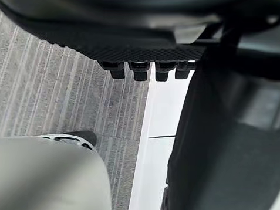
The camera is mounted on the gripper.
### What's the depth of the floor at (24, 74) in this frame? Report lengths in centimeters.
around 59.6 centimeters

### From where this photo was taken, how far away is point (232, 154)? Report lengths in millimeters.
around 48 millimeters

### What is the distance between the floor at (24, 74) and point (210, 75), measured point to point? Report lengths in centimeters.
around 68.0 centimeters

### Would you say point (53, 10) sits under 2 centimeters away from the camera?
nope

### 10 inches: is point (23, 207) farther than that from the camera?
nope

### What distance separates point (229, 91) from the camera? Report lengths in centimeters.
around 4.6 centimeters

